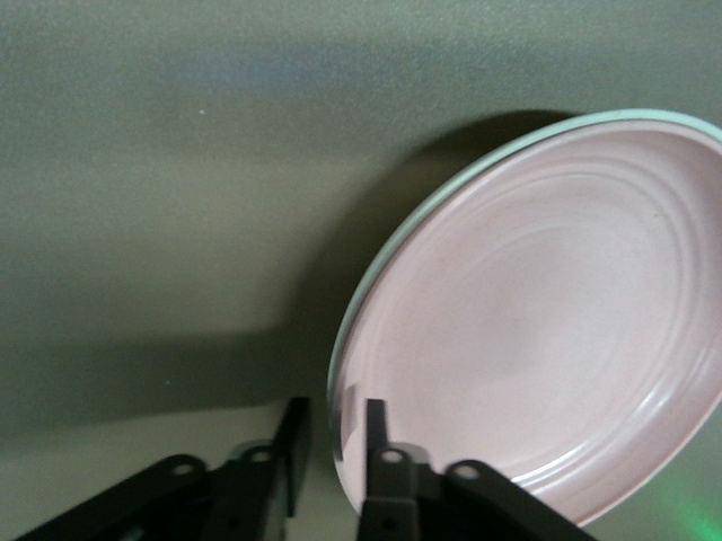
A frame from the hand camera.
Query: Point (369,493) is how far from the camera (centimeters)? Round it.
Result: Around 10 centimeters.
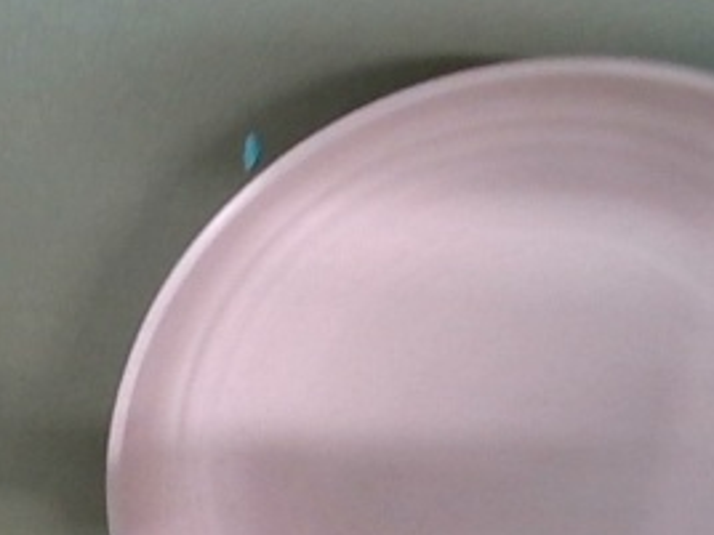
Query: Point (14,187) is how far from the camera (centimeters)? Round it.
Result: Around 23 centimeters.
